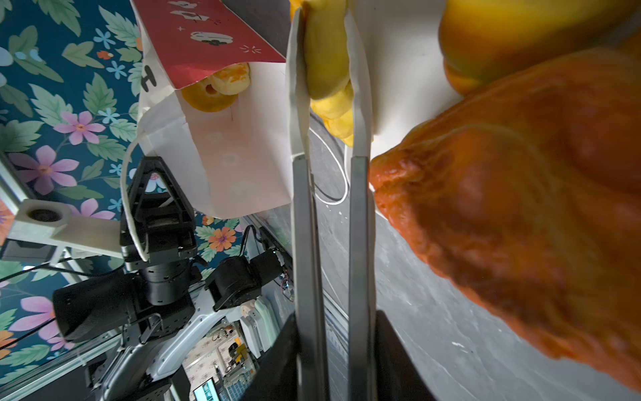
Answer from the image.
Operator: what's the gap in depth from the point at (x=365, y=155) to the point at (x=123, y=45)
Roughly is fine. Say it as you would aloud.
Robot: Thirty-nine centimetres
Operator: What's the depth of the point at (x=278, y=291) in this frame? Roughly is fine. Say it as you would aloud.
Robot: Sixty-six centimetres
Operator: How far away from the viewer does the point at (x=534, y=44) sit? Roughly is fine. Say it as you would aloud.
Robot: Eight centimetres
Operator: At what distance from the camera does the point at (x=430, y=328) appear? Roughly is fine. Say it as you would aloud.
Robot: Twenty-four centimetres
Operator: Estimate the camera's range to the point at (x=600, y=149). Roughly is fine. Say it as you would aloud.
Robot: Six centimetres
Operator: Where along the depth axis is the point at (x=563, y=308), counting from the camera? Roughly is fine. Say it as you would aloud.
Robot: Seven centimetres
